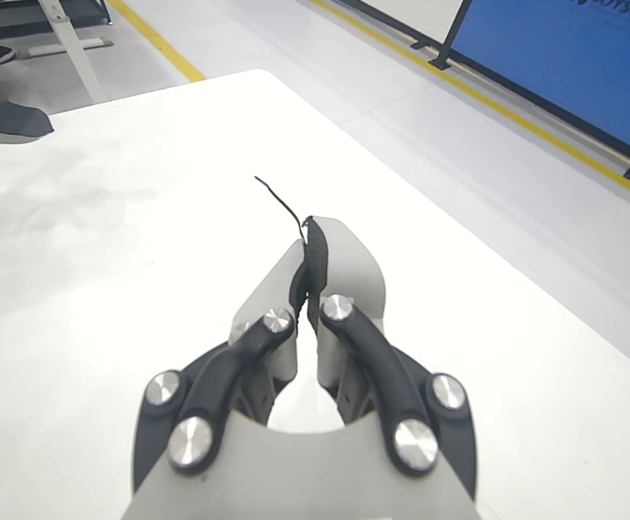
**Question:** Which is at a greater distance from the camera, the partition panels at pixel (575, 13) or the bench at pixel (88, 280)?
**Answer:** The partition panels is the more distant one.

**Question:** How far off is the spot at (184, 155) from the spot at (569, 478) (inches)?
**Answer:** That's roughly 23.7 in.

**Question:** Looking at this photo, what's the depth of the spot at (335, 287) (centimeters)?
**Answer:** The spot at (335, 287) sits about 10.2 cm away.

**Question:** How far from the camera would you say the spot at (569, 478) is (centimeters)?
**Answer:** 29.6 cm.

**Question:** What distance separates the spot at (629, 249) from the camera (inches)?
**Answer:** Around 52.8 in.

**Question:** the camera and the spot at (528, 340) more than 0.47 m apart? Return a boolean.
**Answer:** False

